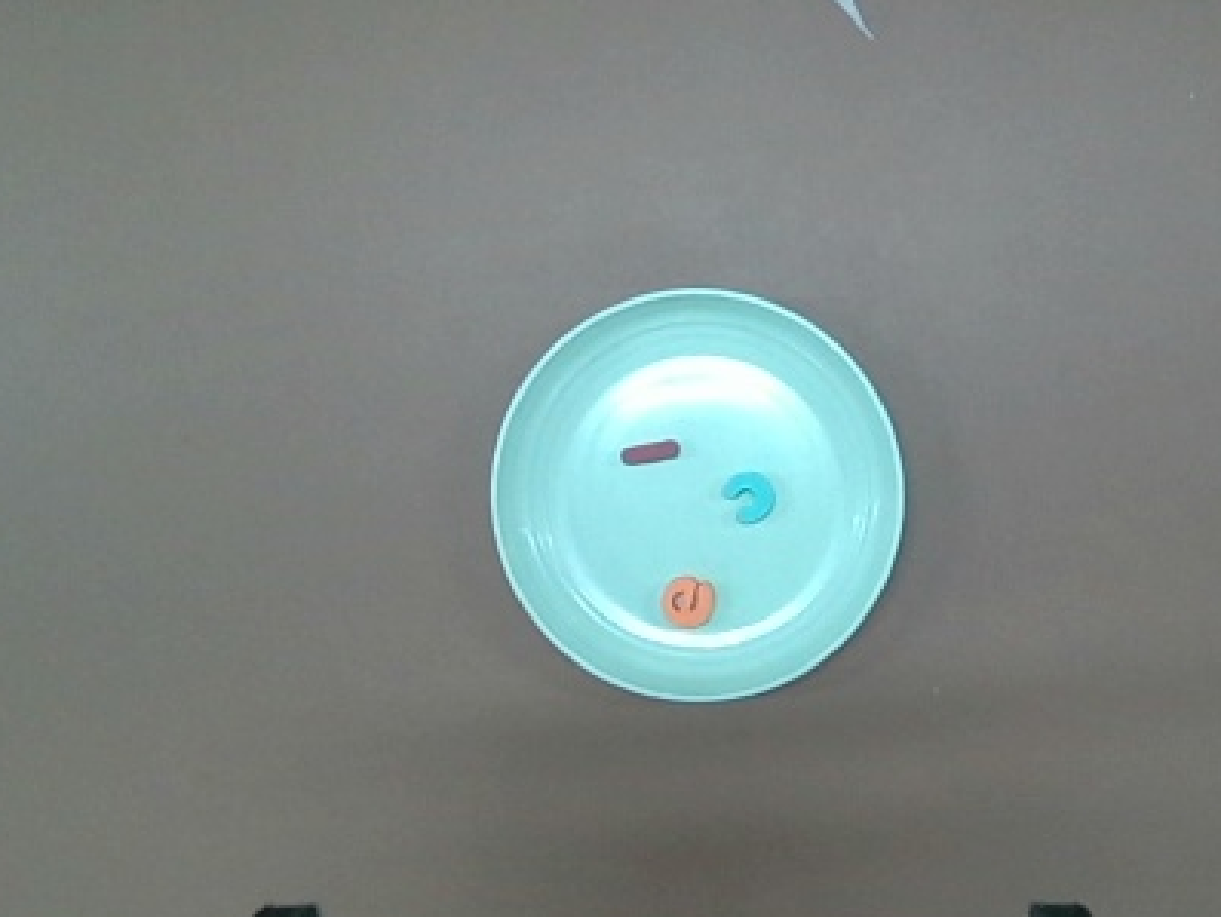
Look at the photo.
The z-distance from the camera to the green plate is 22.8 in.
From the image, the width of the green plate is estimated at 7.8 in.
